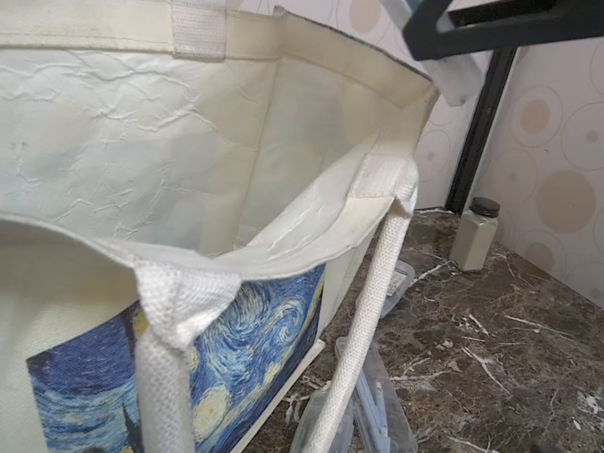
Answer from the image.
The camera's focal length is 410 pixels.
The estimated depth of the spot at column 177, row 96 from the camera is 294 millimeters.
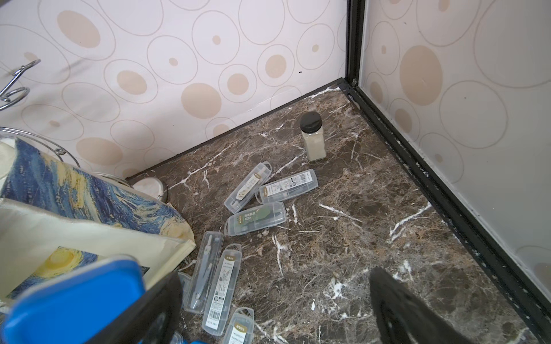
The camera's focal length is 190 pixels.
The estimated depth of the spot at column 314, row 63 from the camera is 534 millimeters.
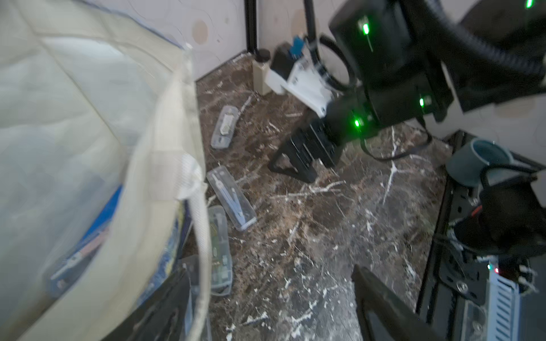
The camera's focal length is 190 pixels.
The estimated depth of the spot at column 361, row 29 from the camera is 149 millimeters.
